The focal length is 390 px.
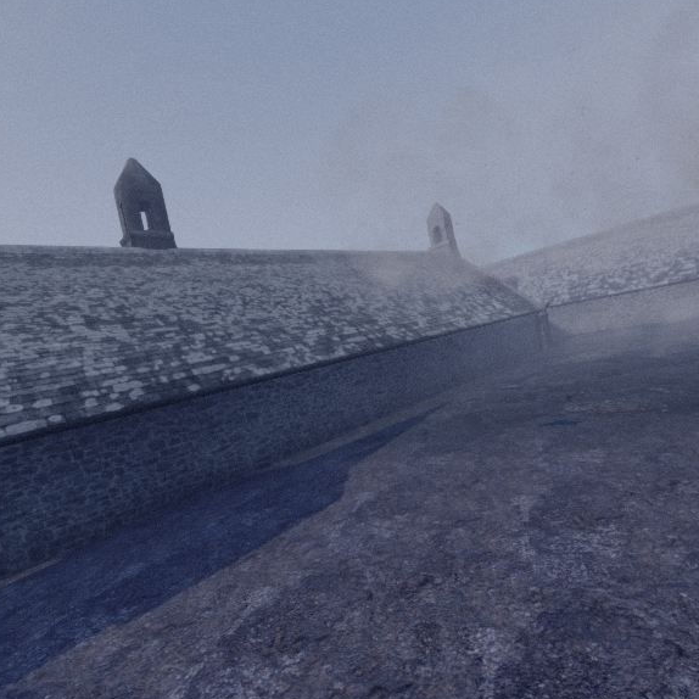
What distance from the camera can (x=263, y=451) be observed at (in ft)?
41.0

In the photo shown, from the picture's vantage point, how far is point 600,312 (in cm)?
3329

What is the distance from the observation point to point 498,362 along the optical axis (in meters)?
23.5

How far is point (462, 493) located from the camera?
25.4 feet

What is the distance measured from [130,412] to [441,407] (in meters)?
11.1

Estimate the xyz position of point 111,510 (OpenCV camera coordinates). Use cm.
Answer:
(-583, 396, 963)

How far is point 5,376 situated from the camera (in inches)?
379

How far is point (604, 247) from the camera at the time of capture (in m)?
36.4

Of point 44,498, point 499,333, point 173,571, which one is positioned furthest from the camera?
point 499,333

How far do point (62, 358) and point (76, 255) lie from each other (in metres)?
6.54

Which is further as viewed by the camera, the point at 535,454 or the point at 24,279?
the point at 24,279

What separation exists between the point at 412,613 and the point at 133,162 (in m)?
20.1

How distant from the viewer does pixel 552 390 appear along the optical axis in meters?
15.0

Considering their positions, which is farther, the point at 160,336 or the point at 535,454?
the point at 160,336

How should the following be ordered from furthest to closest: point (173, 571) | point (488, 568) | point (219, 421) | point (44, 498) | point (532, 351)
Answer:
point (532, 351) > point (219, 421) > point (44, 498) > point (173, 571) > point (488, 568)

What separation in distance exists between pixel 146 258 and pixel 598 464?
17433mm

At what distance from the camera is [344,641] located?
456cm

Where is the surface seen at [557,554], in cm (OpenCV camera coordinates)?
(287, 284, 528)

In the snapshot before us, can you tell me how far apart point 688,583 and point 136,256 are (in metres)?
18.8

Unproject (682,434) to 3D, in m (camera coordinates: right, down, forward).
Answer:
(7.32, 1.87, 8.38)

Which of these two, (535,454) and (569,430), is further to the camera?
(569,430)

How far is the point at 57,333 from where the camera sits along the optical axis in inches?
447

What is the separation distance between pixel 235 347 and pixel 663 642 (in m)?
12.3
